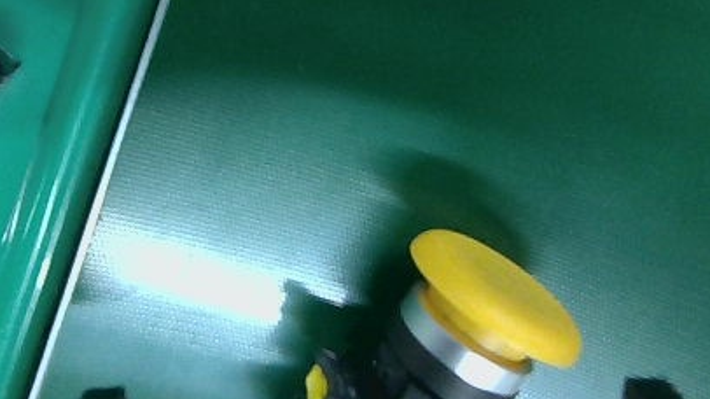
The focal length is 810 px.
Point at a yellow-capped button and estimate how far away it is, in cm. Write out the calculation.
Position in the image: (499, 310)
Endpoints: (412, 252), (575, 360)
Size in the image = √((575 - 412)² + (360 - 252)²) = 196 px
Real size ≈ 3.7 cm
Depth = focal length · real size / size in the image = 810 · 3.7 / 196 = 15.3 cm
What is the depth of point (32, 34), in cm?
22.9
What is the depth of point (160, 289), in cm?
17.3
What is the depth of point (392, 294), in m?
0.18
